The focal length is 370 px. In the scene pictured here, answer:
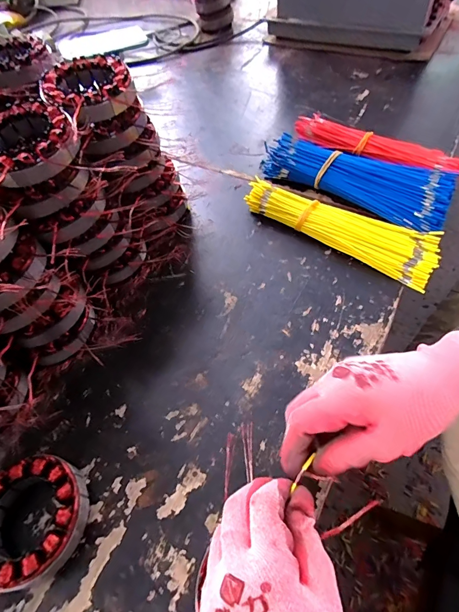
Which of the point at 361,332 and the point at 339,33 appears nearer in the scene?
the point at 361,332

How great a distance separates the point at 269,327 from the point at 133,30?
0.723 meters

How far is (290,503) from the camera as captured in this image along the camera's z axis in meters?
0.252

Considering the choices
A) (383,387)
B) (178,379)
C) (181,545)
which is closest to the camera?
(383,387)

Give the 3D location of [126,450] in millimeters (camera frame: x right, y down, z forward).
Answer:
(-93, 129, 338)

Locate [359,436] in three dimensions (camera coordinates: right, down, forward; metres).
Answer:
(0.089, 0.089, 0.257)

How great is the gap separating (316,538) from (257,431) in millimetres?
104

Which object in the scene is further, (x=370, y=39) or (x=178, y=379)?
(x=370, y=39)

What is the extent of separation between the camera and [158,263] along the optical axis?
45.3 cm

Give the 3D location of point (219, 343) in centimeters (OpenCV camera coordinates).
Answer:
(-1.1, 4.0, 39.0)

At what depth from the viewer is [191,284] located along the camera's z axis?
0.436 metres

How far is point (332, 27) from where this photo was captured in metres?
0.698

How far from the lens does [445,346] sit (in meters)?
0.264

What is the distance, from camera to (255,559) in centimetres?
20.8

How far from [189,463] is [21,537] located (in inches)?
5.64

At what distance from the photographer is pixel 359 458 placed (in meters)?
0.256

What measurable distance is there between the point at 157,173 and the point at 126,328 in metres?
0.187

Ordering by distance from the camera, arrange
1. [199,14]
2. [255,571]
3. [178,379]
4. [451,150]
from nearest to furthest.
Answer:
[255,571] → [178,379] → [451,150] → [199,14]

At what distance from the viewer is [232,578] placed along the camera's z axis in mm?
209

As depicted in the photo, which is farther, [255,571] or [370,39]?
[370,39]

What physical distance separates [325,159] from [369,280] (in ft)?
0.612

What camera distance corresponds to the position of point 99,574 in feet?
0.950

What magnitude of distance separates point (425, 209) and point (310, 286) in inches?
6.65
